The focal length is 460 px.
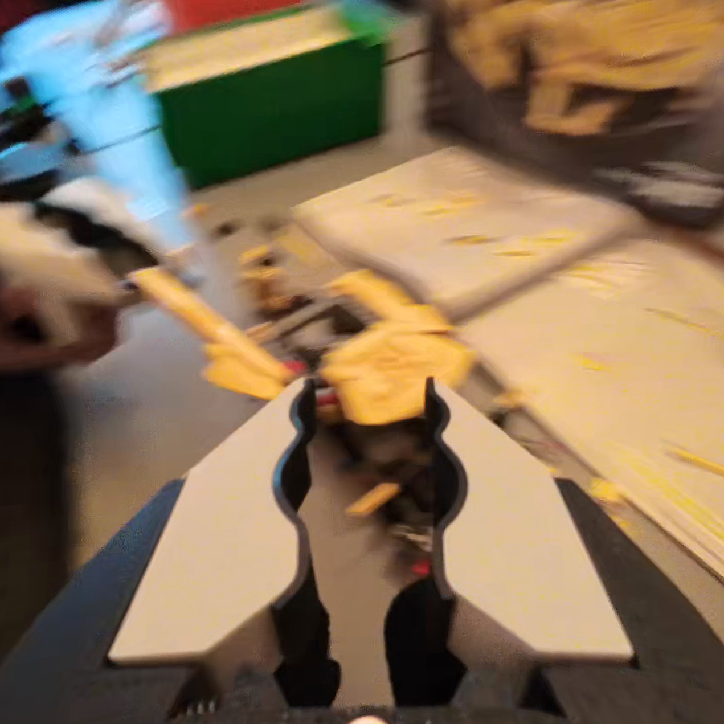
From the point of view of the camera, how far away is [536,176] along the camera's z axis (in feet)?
1.66

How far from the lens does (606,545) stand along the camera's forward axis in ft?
0.24

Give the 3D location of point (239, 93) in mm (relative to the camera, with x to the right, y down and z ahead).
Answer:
(-127, -275, 542)

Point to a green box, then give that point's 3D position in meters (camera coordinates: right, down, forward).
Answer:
[273, 121], at (-0.098, -0.263, 0.576)

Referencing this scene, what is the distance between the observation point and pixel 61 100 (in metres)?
0.92

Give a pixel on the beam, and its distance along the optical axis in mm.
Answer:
(208, 322), 198 mm

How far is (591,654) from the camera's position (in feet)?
0.18

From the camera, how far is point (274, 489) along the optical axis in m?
0.09

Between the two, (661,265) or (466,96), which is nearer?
(661,265)

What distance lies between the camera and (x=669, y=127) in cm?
39.3

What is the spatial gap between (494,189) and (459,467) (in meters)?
0.45

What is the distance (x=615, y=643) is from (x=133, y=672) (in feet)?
0.21

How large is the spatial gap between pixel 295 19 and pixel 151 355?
0.56 meters

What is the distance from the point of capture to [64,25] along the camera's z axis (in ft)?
4.63

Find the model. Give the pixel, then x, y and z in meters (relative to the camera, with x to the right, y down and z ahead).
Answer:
(392, 358), at (0.017, 0.001, 0.246)

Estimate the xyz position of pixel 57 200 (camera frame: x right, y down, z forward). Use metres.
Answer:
(-0.152, -0.077, 0.252)

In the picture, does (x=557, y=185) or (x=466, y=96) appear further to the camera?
(x=466, y=96)

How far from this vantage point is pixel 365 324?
0.32m

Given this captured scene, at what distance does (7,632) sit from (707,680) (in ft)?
0.92

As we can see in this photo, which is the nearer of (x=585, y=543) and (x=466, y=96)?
(x=585, y=543)
